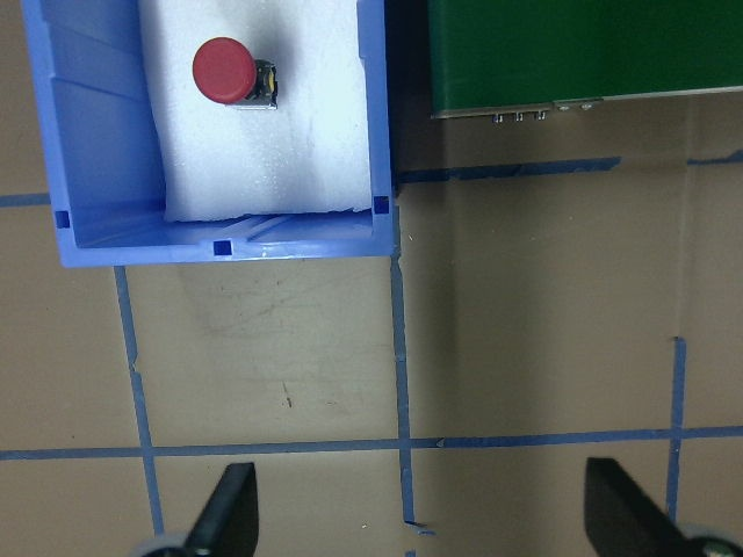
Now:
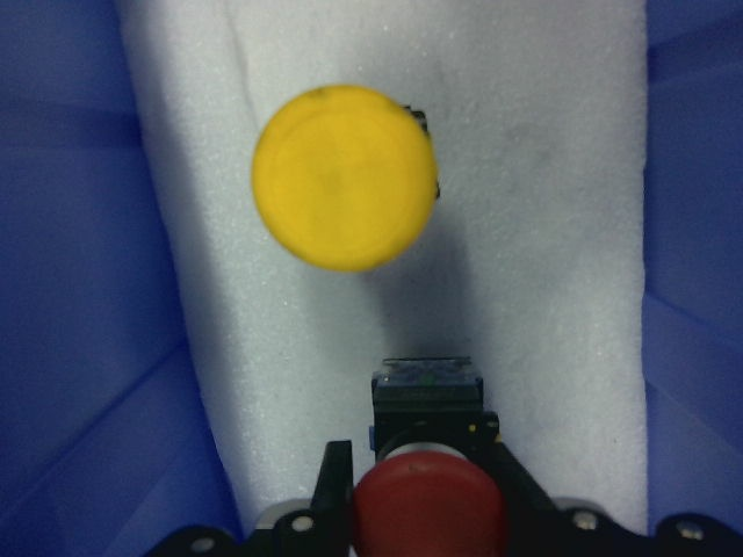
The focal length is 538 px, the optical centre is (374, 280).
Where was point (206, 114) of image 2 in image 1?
out of view
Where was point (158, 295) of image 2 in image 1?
[128, 19]
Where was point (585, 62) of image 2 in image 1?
out of view
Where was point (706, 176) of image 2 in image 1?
out of view
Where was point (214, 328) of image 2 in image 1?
[155, 47]
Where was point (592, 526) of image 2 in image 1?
on the gripper
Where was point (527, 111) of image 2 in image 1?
out of view
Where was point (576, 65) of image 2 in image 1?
out of view
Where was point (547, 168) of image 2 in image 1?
out of view
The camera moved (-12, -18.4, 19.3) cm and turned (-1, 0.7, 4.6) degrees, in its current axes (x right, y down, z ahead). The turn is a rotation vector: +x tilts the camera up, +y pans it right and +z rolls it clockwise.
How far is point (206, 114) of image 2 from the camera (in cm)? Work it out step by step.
In image 1: out of view, so can't triangulate
Depth by eye ≈ 18.3 cm
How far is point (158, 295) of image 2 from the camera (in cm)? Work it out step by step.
In image 1: (128, 19)
Lens distortion: small
Corrected for the turn = (128, 19) rotated by (1, -0.7, -4.6) degrees = (97, 27)
Parallax in y = 27 − 295 = -268 px
Pixels from centre = 27 − 280 = -253 px
Depth = (focal length × move down − pixels from centre × move ahead) / parallax = (538 × (-18.4) − (-253) × 19.3) / (-268) = (-9899.2 − (-4882.9)) / (-268) = -5016.3 / (-268) = 18.7 cm
